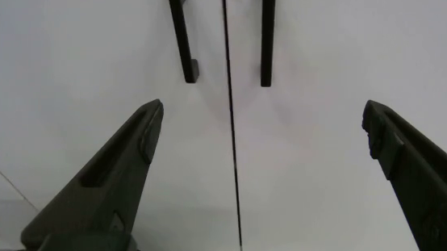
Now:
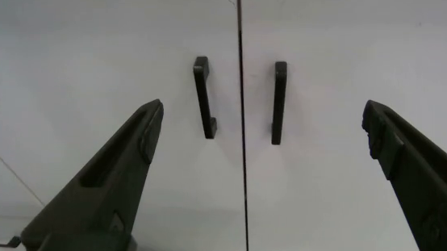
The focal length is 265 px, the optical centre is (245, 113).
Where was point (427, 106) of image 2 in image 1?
[431, 34]
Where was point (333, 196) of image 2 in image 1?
[329, 154]
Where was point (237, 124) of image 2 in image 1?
[222, 66]
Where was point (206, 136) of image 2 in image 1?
[187, 80]
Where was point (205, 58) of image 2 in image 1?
out of view
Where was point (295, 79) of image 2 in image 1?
[285, 3]
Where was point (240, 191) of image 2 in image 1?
[229, 153]
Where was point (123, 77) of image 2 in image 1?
[89, 11]
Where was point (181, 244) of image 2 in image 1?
[168, 223]
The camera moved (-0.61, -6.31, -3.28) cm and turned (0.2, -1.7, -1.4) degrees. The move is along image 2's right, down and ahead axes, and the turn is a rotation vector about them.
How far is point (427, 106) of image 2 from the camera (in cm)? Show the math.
In image 1: (431, 34)
Lens distortion: small
With the camera's turn undone = (431, 34) rotated by (-0.2, 1.7, 1.4) degrees = (445, 38)
Disparity in y = 38 - 106 = -68 px
Pixels from centre = 38 - 113 = -75 px
Depth = (focal length * move down - pixels from centre * move ahead) / disparity = (265 * (-6.31) - (-75) * (-3.28)) / (-68) = (-1672.15 - 246) / (-68) = -1918.15 / (-68) = 28.2 cm
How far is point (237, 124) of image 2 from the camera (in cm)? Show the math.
In image 1: (222, 66)
Lens distortion: small
With the camera's turn undone = (222, 66) rotated by (-0.2, 1.7, 1.4) degrees = (231, 67)
Disparity in y = 67 - 124 = -57 px
Pixels from centre = 67 - 113 = -46 px
Depth = (focal length * move down - pixels from centre * move ahead) / disparity = (265 * (-6.31) - (-46) * (-3.28)) / (-57) = (-1672.15 - 150.88) / (-57) = -1823.03 / (-57) = 32.0 cm
